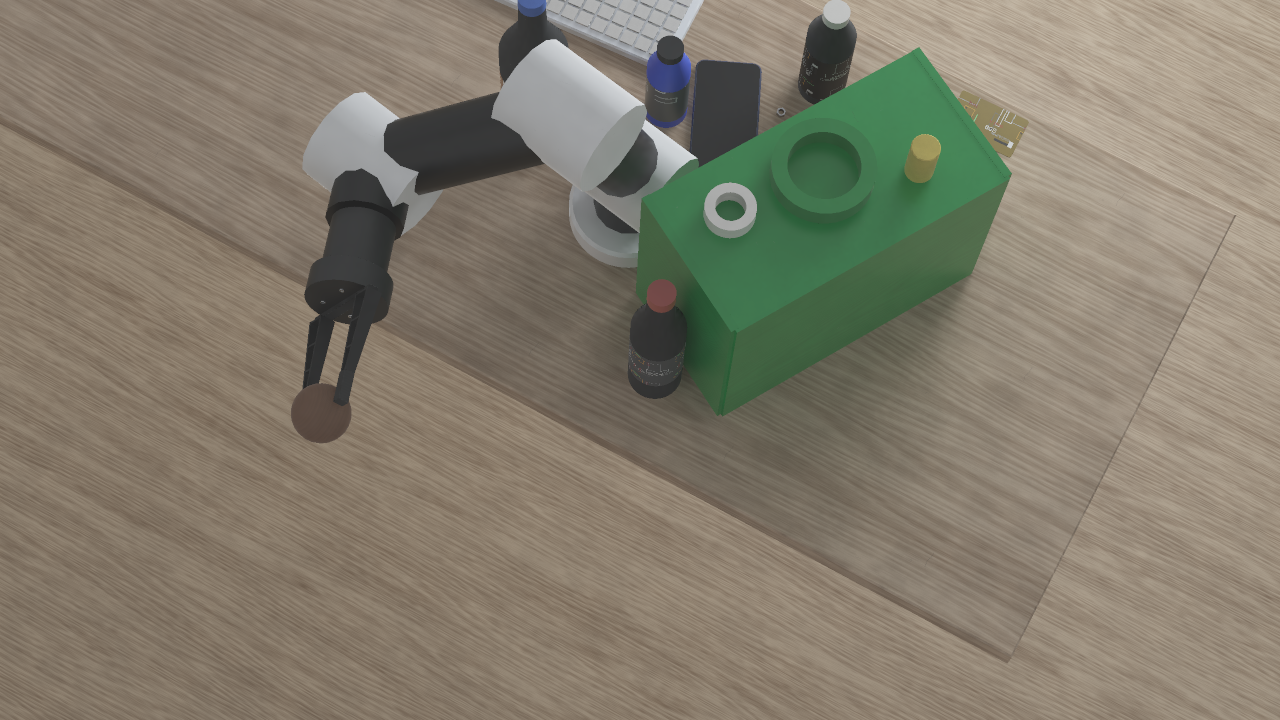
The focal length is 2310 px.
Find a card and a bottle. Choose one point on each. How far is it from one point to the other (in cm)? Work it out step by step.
Card: pixel (995, 123), depth ≈ 268.7 cm
Bottle: pixel (827, 53), depth ≈ 257.7 cm
Gap in the image plane ≈ 21.5 cm
Depth gap = 268.7 - 257.7 = 11.0 cm
Distance = √(gap in the image plane² + depth gap²) = √(21.5² + 11.0²) = 24.2 cm
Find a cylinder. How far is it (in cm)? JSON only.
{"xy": [922, 158], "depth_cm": 233.3}
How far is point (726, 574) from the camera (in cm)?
323.0
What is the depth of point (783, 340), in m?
2.429
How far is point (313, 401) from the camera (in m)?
2.156
